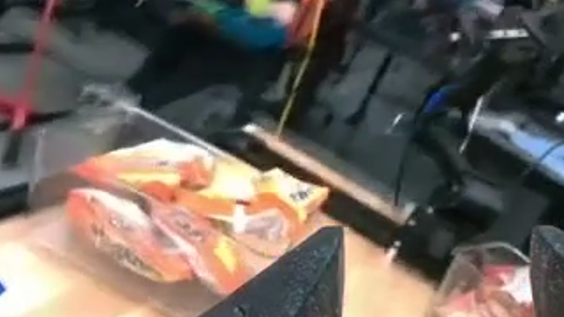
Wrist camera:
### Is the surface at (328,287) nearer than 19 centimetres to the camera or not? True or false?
true

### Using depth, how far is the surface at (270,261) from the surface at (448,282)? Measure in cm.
28.2 centimetres

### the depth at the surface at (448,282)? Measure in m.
0.684 metres

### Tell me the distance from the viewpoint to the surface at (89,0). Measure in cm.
382.9 centimetres

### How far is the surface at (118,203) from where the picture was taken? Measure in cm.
51.4 centimetres

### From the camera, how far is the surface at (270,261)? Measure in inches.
20.1 inches

